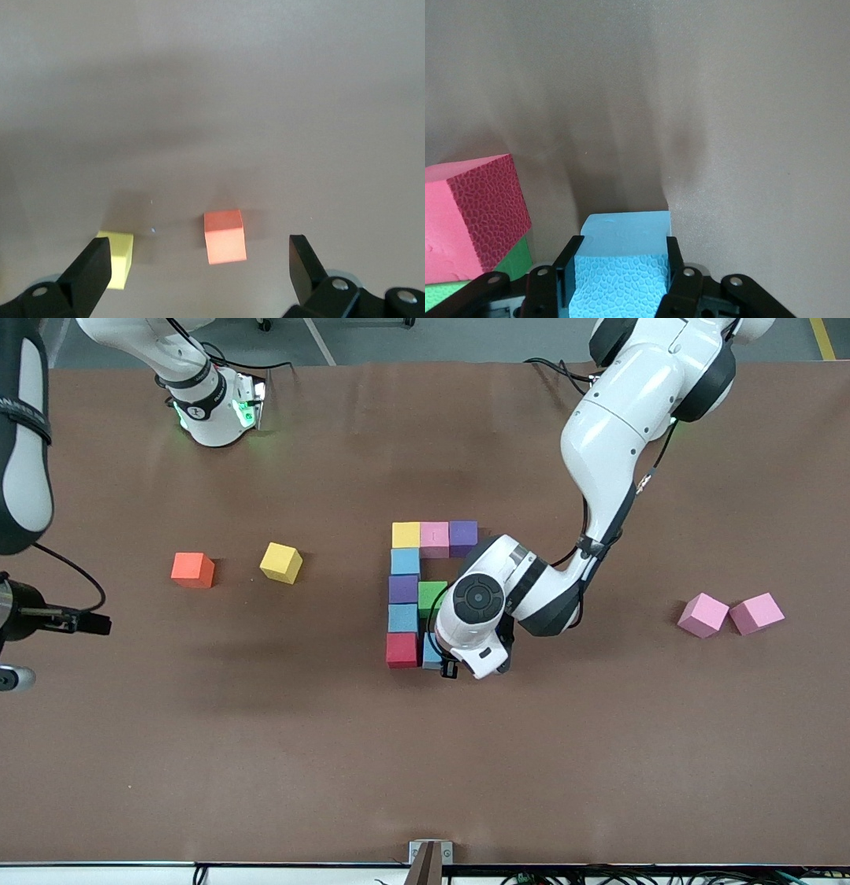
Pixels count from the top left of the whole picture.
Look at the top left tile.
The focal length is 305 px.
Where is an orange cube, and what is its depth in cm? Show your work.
Position in the image: (225, 237)
Edge pixels: (222, 210), (227, 263)
Size in the image = sqrt((227 - 222)^2 + (263 - 210)^2) = 53 px
Real size ≈ 8.4 cm
Distance = focal length * real size / size in the image = 305 * 8.4 / 53 = 48.3 cm
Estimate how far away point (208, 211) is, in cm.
53.0
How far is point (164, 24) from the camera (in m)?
0.438
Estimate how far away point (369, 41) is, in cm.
46.0
